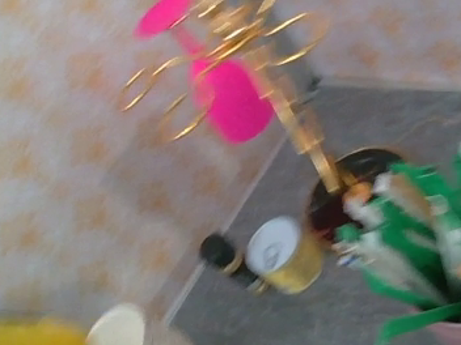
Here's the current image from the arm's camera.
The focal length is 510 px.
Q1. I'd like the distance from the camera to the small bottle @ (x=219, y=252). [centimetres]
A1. Close to 60.5 cm.

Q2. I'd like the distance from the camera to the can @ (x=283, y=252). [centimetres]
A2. Close to 60.9 cm.

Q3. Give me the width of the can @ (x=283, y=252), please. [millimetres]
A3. About 93 mm, judging by the image.

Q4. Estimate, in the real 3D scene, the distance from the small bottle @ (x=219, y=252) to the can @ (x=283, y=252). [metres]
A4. 0.076 m or so.

